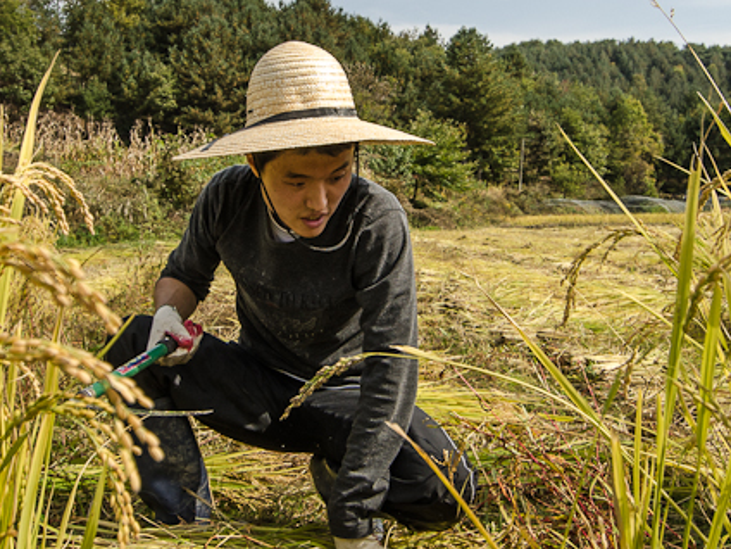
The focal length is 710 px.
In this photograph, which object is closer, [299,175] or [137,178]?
[299,175]

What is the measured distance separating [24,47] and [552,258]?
26388 mm

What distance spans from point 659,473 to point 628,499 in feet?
0.29

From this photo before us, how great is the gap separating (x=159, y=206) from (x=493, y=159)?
16027 mm

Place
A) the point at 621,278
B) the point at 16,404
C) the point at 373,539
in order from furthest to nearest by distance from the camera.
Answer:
the point at 621,278
the point at 373,539
the point at 16,404

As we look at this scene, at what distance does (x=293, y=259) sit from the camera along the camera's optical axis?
2034 mm

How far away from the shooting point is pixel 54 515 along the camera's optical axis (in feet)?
6.79

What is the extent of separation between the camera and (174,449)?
207 centimetres

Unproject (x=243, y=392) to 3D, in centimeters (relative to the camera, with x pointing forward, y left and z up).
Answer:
(213, 36, -33)

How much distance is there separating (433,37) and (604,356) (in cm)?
3854

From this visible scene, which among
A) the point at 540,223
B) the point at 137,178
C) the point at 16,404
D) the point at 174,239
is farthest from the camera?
the point at 540,223

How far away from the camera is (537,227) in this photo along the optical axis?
1171cm

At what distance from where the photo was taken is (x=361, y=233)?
1903 millimetres

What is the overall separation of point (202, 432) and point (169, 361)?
77 centimetres

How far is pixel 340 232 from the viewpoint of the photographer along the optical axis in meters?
1.94

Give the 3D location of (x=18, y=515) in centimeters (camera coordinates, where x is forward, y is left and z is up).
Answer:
(96, 45, -30)

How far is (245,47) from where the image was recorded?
1150 inches

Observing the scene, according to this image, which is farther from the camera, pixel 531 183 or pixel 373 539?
pixel 531 183

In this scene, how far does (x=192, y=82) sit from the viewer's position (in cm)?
2637

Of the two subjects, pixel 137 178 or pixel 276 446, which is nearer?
pixel 276 446

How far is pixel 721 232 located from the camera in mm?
947

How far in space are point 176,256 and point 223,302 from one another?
7.46ft

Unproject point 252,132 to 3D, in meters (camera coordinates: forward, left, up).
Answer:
(1.73, 0.28, 0.36)
